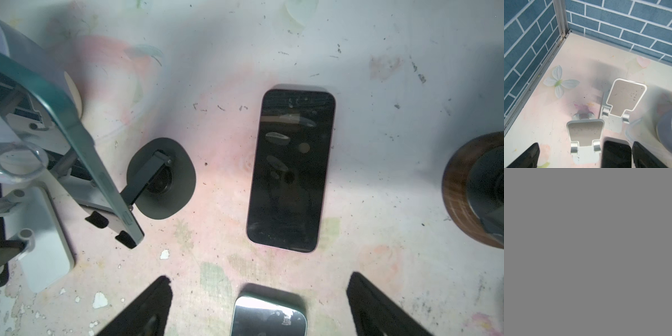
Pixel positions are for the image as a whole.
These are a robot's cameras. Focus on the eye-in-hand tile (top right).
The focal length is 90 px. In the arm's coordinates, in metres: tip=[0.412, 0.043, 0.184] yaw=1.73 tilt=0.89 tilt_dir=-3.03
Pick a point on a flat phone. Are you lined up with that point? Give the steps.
Flat phone: pixel (616, 154)
Going straight down, the gripper lands at: (581, 141)
Offset right in the picture ≈ 0.094 m
Offset up in the picture ≈ -0.029 m
Picture right, in the arm's axes = (cos(yaw), sin(yaw)) = (cos(1.73), sin(1.73)) = (-0.159, 0.987)
Picture up, in the arm's axes = (-sin(yaw), cos(yaw)) = (-0.987, -0.159)
Move = offset right × picture right + offset up × picture up = 0.094 × (-0.159, 0.987) + (-0.029) × (-0.987, -0.159) = (0.014, 0.097) m
Goal = tip + move = (0.412, 0.043) + (0.014, 0.097) = (0.426, 0.140) m
Length of the move = √(0.014² + 0.097²) = 0.098 m
Lined up (within 0.02 m)? 0.098 ≥ 0.02, so no
